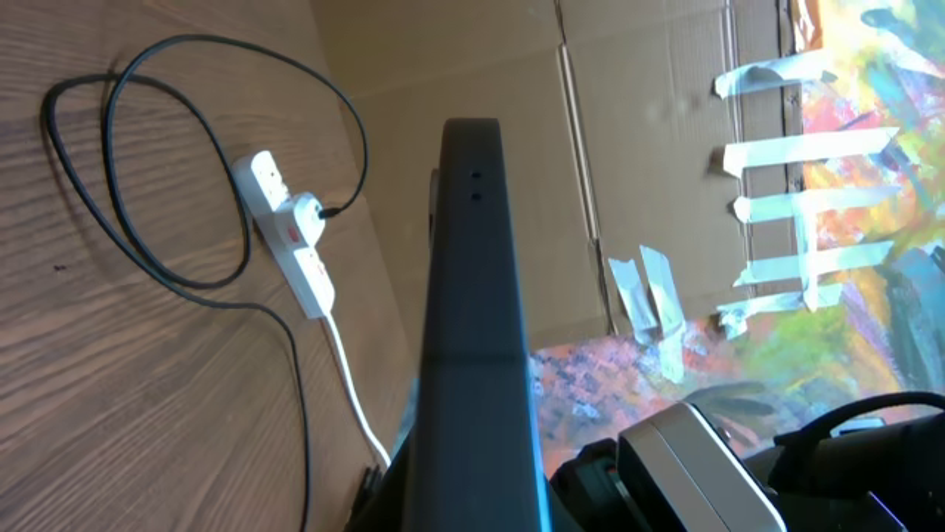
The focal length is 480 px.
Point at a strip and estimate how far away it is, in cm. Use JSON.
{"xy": [832, 145], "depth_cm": 94.8}
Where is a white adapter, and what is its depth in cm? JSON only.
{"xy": [290, 223], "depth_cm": 50.8}
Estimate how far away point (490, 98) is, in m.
0.930
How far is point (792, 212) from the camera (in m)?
0.989
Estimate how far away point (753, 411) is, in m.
1.135
